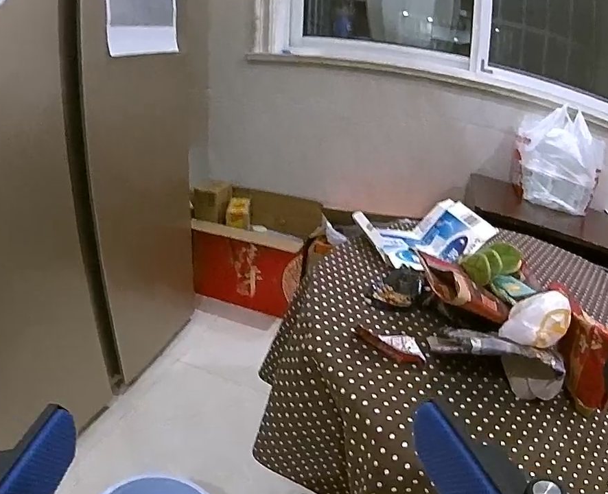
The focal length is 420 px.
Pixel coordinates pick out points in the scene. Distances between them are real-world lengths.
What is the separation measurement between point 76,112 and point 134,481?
0.779m

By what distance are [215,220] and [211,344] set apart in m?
0.457

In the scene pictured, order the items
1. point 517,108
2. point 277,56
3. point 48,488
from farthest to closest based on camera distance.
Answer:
point 277,56 → point 517,108 → point 48,488

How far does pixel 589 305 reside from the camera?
1.626ft

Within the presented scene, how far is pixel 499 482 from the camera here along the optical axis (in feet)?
0.249

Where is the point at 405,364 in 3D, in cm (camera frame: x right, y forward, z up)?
(9.3, 36.3, -10.3)

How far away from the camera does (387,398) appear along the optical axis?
0.321 meters

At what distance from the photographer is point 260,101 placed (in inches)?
60.42

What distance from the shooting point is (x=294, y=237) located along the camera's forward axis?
1.686m

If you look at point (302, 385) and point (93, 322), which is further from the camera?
point (93, 322)

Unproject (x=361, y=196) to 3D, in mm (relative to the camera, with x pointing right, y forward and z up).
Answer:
(216, 1557, 188)

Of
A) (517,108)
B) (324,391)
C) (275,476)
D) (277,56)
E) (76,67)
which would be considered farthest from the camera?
(277,56)

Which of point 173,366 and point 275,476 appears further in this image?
point 173,366

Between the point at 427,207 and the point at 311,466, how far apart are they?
121.0 centimetres

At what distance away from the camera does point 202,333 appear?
1480 millimetres

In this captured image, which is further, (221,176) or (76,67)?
(221,176)

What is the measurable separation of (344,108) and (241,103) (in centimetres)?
40.0

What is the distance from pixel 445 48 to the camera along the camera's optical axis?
1.417 metres

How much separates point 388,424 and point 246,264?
129.2 centimetres

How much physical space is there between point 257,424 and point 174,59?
1068 mm

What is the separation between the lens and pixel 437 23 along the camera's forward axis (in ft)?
4.567

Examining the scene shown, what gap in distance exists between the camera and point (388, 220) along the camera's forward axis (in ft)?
4.506

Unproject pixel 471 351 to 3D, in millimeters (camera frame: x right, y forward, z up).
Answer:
(131, 301, -77)
